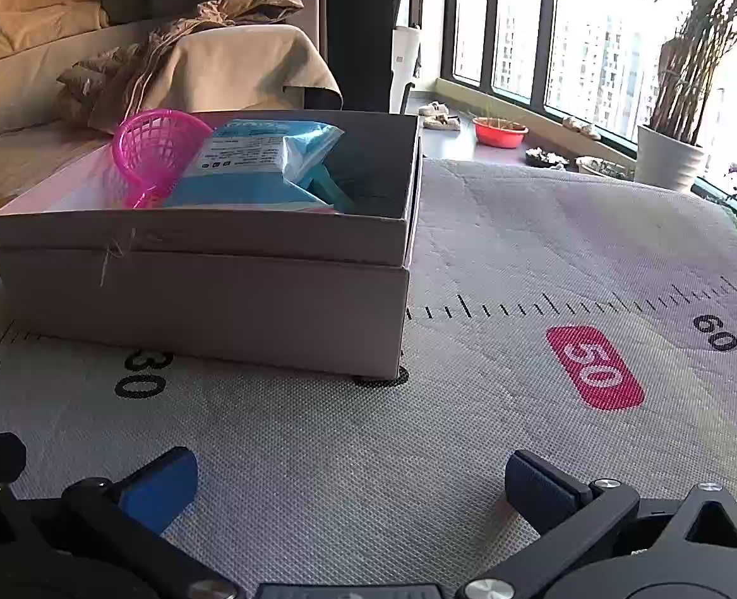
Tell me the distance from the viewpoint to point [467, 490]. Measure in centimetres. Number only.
14.4
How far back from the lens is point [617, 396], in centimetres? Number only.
18.1
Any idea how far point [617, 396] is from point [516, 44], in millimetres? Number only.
3423
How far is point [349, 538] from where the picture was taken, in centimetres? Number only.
12.8
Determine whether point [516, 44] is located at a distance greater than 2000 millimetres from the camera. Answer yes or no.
Yes.
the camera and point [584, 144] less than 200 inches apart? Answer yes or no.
Yes.
